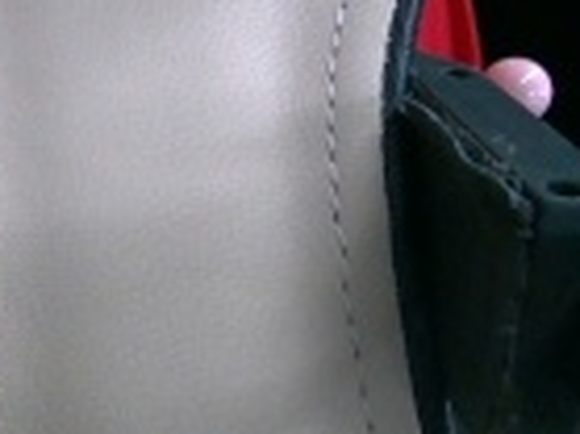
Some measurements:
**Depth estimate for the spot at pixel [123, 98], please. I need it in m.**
0.090 m

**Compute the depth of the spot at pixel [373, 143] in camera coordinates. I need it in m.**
0.096 m

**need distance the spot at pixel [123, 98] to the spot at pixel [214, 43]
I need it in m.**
0.011 m

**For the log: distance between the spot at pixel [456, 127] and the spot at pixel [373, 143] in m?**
0.008 m

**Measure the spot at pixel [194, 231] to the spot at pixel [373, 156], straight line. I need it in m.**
0.020 m

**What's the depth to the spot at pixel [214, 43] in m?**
0.093 m

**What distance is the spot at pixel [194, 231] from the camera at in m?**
0.090 m

